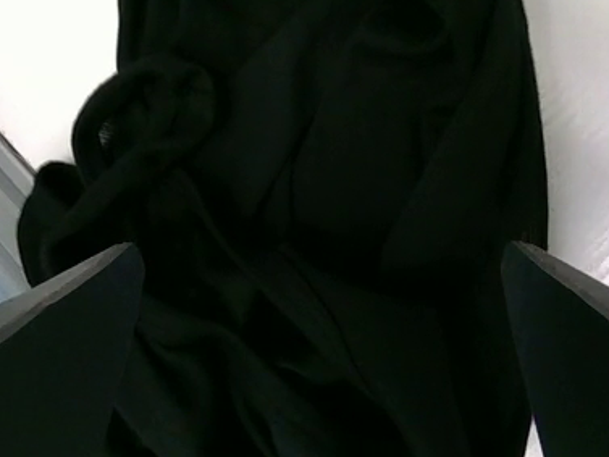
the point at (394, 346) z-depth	229 mm
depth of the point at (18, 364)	96 mm
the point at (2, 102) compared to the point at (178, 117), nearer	the point at (178, 117)
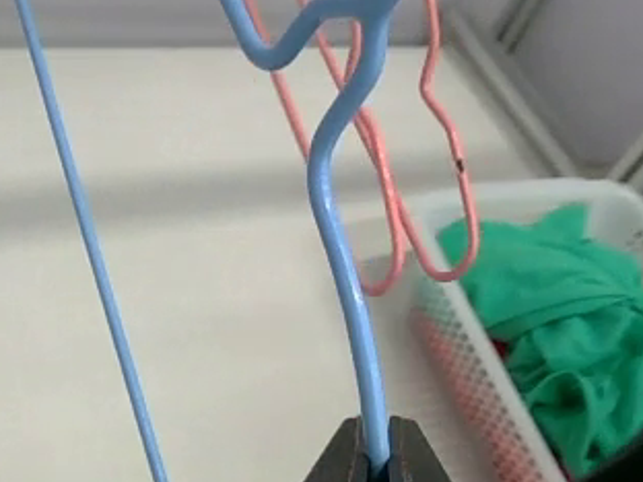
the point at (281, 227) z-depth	699 mm
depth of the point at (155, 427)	541 mm
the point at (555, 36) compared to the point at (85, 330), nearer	the point at (85, 330)
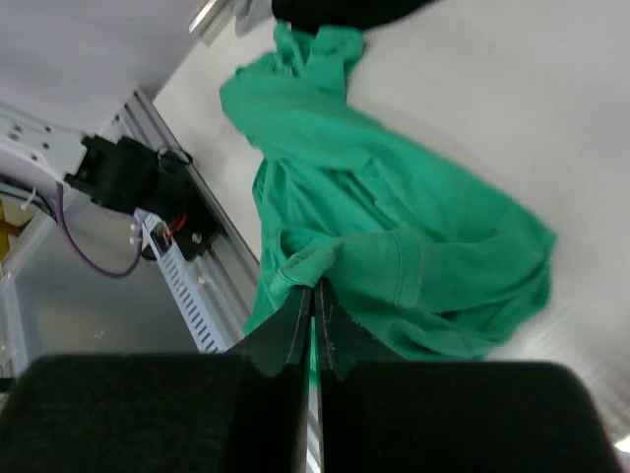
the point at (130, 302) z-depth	566 mm
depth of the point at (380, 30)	461 mm
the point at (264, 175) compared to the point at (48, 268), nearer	the point at (264, 175)
